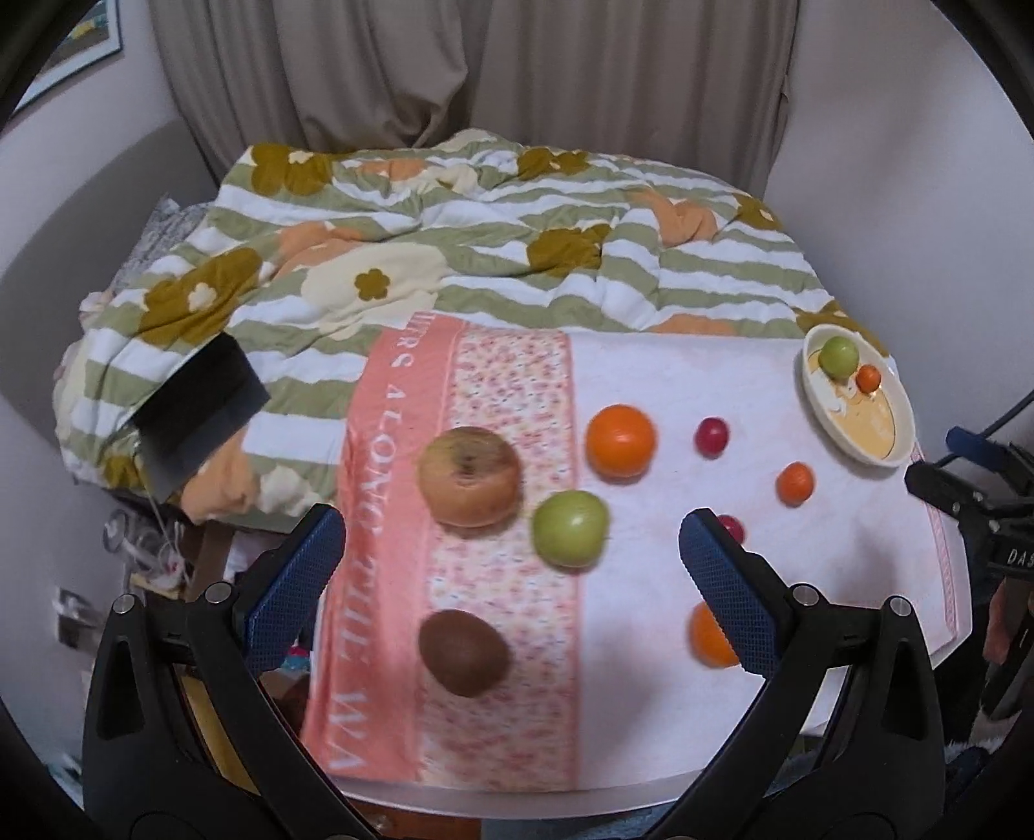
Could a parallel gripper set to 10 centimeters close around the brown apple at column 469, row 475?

Yes.

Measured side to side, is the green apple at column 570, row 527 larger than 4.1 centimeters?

Yes.

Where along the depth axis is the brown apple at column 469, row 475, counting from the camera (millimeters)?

247 millimeters from the camera.

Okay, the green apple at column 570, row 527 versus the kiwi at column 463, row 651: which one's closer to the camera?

It's the kiwi.

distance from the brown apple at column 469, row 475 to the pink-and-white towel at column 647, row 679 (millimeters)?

roughly 198 millimeters

